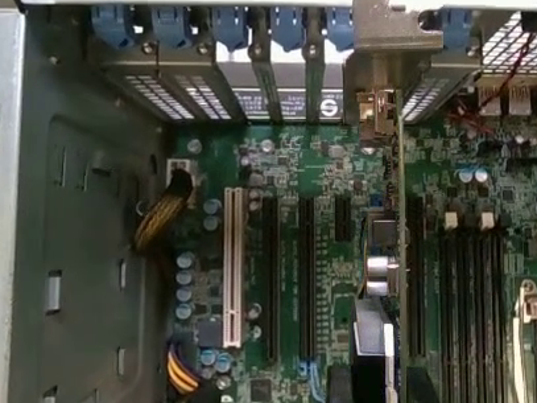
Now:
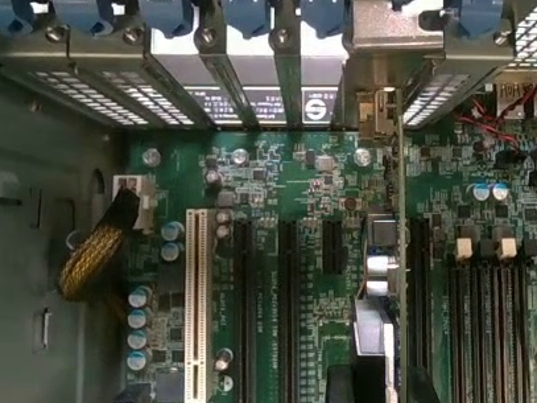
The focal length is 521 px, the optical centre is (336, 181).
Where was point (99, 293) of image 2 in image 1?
[153, 255]
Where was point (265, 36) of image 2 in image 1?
[300, 49]
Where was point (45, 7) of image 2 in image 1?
[141, 29]
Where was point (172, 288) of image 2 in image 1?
[211, 254]
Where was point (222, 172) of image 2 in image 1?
[252, 158]
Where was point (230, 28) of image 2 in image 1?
[273, 43]
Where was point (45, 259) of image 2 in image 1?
[122, 221]
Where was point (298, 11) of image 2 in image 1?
[325, 31]
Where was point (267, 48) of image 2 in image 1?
[300, 58]
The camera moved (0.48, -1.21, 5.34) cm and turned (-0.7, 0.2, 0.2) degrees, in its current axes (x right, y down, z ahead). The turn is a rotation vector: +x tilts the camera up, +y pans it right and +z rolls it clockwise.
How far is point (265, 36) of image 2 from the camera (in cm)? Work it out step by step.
Match in image 1: (300, 49)
Lens distortion: small
With the camera's turn undone = (300, 49) rotated by (0.7, -0.2, -0.2) degrees = (298, 42)
Disparity in x = 298 - 265 = 33 px
Pixels from centre = 298 - 336 = -38 px
Depth = (focal length · move right - pixels from centre · move ahead) / disparity = (521 · 0.48 - (-38) · 5.34) / 33 = (250.08 - (-202.92)) / 33 = 453 / 33 = 13.7 cm
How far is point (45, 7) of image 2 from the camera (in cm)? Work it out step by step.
Match in image 1: (141, 29)
Lens distortion: small
With the camera's turn undone = (141, 29) rotated by (0.7, -0.2, -0.2) degrees = (138, 23)
Disparity in x = 138 - 45 = 93 px
Pixels from centre = 138 - 336 = -198 px
Depth = (focal length · move right - pixels from centre · move ahead) / disparity = (521 · 0.48 - (-198) · 5.34) / 93 = (250.08 - (-1057.32)) / 93 = 1307.4 / 93 = 14.1 cm
